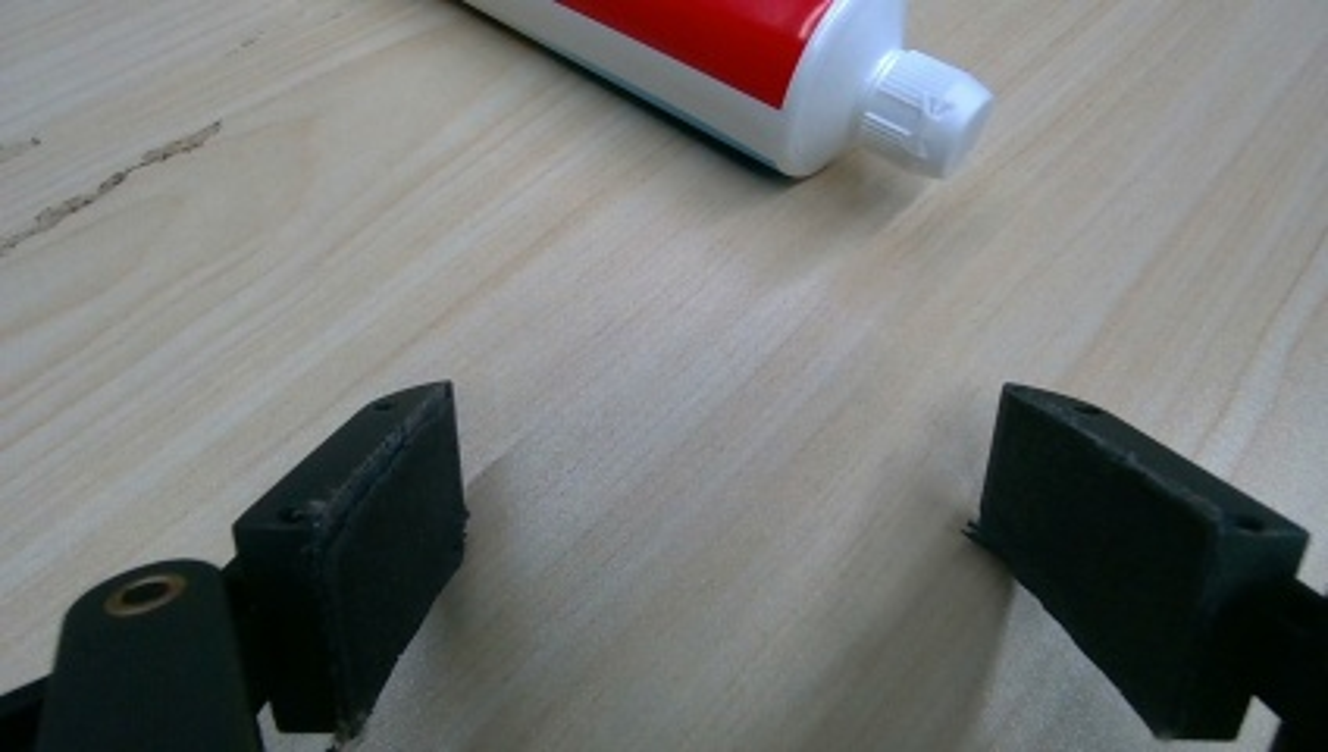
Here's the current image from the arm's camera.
Width-wise, the ribbed cap comes in at 1.9 cm.
From where the picture was taken, the ribbed cap is about 11.6 cm away.
